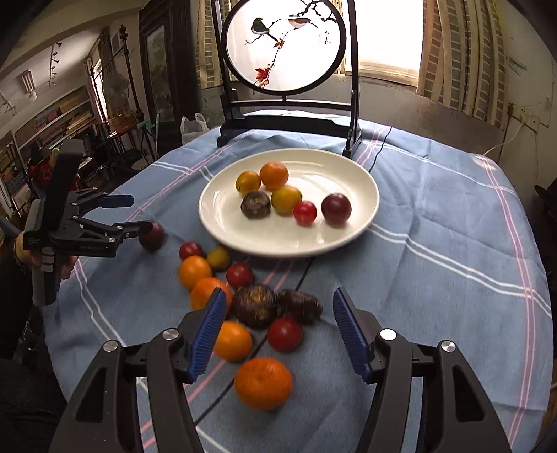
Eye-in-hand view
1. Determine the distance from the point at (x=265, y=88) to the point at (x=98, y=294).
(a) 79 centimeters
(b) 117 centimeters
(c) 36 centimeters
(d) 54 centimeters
(d)
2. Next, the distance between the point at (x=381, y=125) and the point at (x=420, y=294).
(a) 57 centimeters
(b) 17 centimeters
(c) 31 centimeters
(a)
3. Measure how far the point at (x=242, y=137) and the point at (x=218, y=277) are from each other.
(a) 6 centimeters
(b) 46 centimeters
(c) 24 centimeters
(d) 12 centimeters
(b)
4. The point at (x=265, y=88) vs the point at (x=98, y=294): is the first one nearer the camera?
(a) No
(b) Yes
(a)
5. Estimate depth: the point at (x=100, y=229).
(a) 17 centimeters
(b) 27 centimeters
(a)
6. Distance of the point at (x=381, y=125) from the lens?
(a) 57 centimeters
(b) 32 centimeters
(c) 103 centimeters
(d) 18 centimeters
(a)
